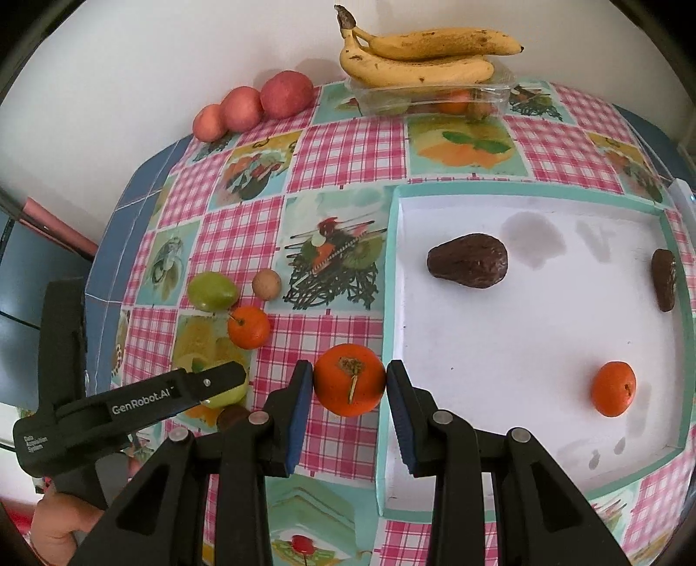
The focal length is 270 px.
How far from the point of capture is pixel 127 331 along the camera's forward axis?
293 millimetres

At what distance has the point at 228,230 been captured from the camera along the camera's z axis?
27.6 cm

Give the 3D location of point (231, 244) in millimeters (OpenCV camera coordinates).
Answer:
(-126, -59, 268)

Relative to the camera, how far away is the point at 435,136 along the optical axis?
0.231 m

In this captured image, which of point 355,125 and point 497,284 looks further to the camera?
point 355,125

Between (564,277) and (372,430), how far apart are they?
0.619 feet

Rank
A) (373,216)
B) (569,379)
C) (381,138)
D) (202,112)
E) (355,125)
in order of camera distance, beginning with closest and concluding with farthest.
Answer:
1. (569,379)
2. (373,216)
3. (381,138)
4. (355,125)
5. (202,112)

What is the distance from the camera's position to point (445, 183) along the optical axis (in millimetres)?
178

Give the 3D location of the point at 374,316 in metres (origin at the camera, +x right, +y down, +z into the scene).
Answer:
(0.021, 0.013, 0.198)

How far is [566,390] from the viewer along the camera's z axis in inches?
5.30

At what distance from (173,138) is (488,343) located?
70.5 centimetres

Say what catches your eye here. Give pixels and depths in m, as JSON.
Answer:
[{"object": "stem", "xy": [352, 393], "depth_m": 0.114}, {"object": "white tray", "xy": [388, 304], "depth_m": 0.170}]

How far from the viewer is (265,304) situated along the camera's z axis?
0.231 metres

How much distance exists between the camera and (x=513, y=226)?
181 mm

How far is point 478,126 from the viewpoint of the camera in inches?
8.71

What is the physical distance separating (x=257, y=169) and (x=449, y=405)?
0.322m

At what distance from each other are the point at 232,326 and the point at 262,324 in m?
0.026

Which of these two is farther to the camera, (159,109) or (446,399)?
(159,109)
